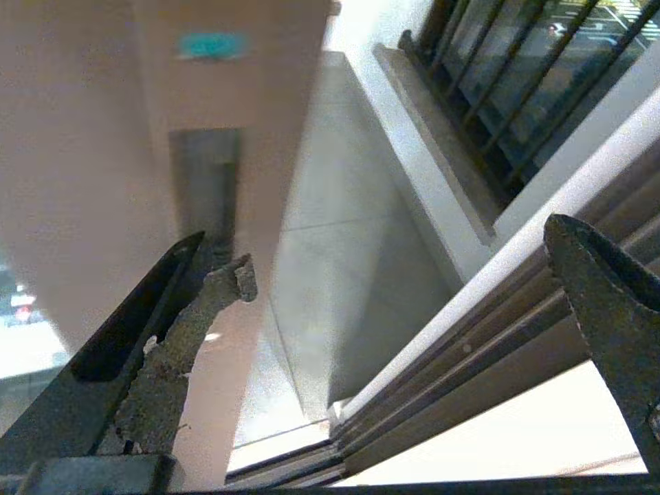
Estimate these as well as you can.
Question: Say the depth of the surface at column 509, row 135.
Answer: 4.4 feet

Question: How far apart, point to point, are the surface at column 311, row 303 and the surface at column 396, row 73?
Answer: 2.8 feet

Question: Which object lies further away from the lens, the surface at column 644, row 189 or the surface at column 396, row 73?
Answer: The surface at column 396, row 73

